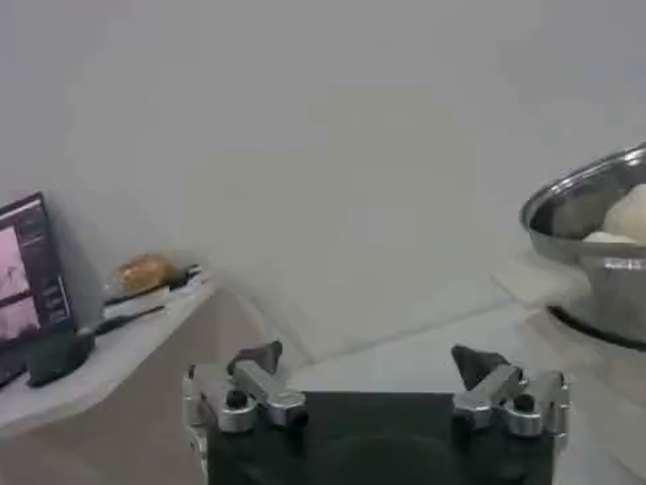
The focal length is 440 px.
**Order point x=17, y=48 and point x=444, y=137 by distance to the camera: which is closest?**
point x=444, y=137

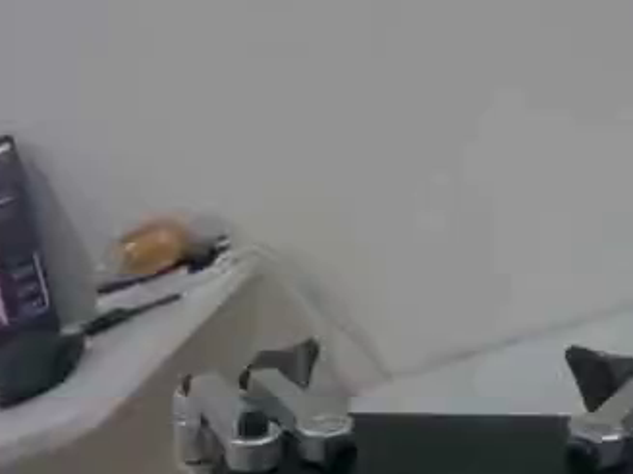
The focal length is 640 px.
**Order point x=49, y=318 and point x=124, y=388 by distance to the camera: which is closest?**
point x=124, y=388

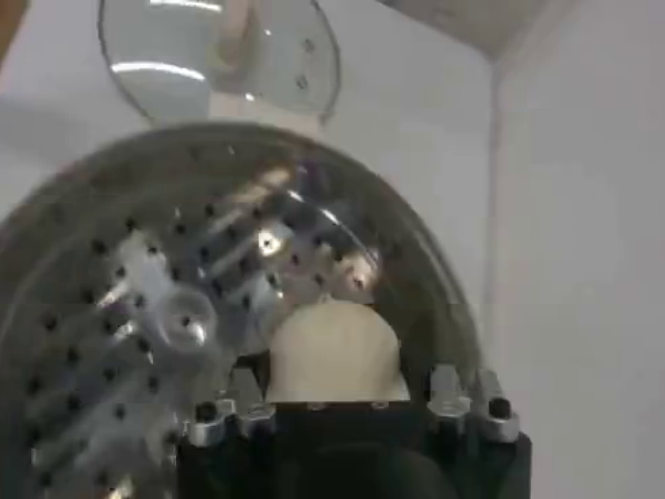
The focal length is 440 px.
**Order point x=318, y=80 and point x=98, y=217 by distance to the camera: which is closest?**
point x=98, y=217

